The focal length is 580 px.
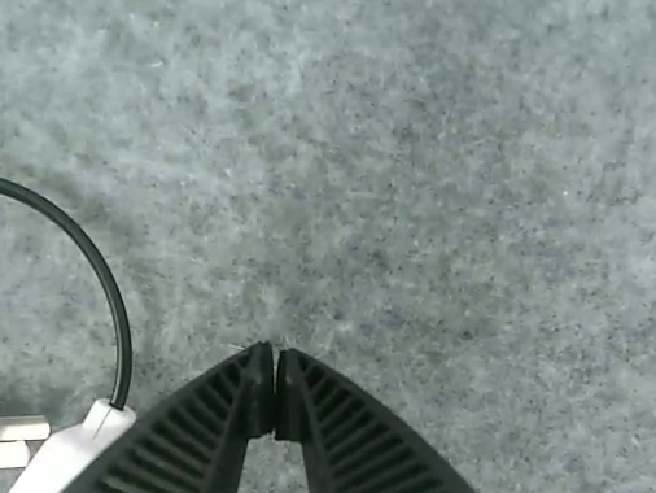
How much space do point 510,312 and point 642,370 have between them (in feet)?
0.131

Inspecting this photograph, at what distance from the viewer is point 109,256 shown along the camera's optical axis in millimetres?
152

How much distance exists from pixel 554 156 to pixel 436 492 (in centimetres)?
10.8

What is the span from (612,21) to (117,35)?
135 millimetres

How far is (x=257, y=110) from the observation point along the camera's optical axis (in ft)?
0.515

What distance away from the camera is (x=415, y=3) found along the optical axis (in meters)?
0.162

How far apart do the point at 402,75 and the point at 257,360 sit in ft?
0.286

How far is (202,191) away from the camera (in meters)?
0.155

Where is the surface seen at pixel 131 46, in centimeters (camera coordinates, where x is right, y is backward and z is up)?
(-5.2, -15.6, 5.2)

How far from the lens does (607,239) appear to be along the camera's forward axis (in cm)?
16.2

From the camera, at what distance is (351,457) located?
0.095 m

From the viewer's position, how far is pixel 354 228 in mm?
157

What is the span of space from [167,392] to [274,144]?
0.071 metres

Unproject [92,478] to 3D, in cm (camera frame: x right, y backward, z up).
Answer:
(-3.5, -8.7, -3.5)

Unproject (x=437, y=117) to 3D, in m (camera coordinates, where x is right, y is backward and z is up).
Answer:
(0.030, -0.161, 0.035)

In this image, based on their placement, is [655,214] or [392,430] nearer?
[392,430]

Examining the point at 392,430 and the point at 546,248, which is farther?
the point at 546,248

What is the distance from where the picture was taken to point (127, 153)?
0.504ft

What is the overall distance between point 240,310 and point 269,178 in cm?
3.6

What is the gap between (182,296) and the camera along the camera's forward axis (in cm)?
15.2
